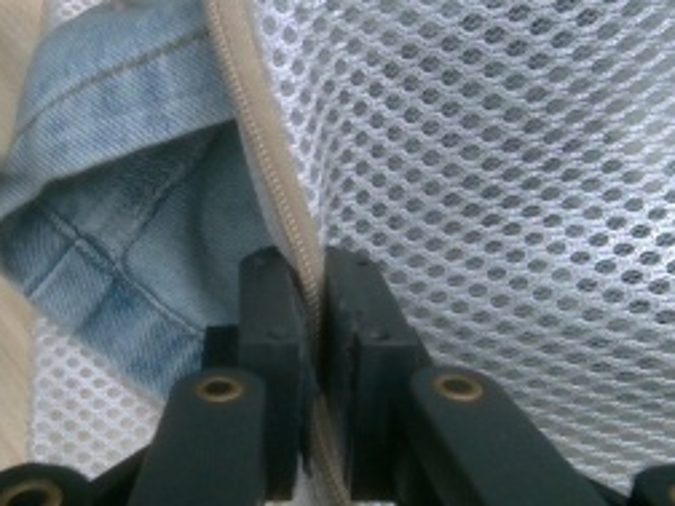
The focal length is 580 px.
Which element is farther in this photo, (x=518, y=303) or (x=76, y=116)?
(x=518, y=303)

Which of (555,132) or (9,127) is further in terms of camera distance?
(9,127)

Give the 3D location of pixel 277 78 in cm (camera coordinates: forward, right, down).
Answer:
(9.5, -1.0, -2.8)

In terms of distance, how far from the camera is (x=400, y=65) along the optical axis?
10.8cm

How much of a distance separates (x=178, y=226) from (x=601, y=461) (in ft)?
0.362

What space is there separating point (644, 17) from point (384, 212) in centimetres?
5.6

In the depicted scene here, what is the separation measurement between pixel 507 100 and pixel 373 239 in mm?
36

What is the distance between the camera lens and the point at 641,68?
0.117 meters

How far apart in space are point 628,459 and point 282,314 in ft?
0.340

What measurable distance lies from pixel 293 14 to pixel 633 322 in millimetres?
94

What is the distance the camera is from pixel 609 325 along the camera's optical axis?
0.131 metres

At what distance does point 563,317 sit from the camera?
5.07 inches

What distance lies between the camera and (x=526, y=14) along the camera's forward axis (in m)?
0.105

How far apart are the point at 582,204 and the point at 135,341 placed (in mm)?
100

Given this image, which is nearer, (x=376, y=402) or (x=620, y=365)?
(x=376, y=402)

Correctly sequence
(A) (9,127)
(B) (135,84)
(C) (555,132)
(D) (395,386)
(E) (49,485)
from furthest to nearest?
(A) (9,127)
(C) (555,132)
(B) (135,84)
(D) (395,386)
(E) (49,485)

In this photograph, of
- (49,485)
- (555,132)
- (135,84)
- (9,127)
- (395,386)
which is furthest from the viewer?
(9,127)

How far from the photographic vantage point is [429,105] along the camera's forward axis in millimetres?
112

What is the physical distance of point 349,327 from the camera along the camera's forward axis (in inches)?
3.19

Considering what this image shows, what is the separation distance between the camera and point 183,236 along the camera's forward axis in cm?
12.7

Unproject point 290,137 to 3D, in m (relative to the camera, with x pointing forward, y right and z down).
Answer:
(0.098, -0.008, -0.019)

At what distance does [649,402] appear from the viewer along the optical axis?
0.140 metres

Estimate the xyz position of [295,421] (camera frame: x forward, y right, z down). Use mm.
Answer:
(76, -6, 22)
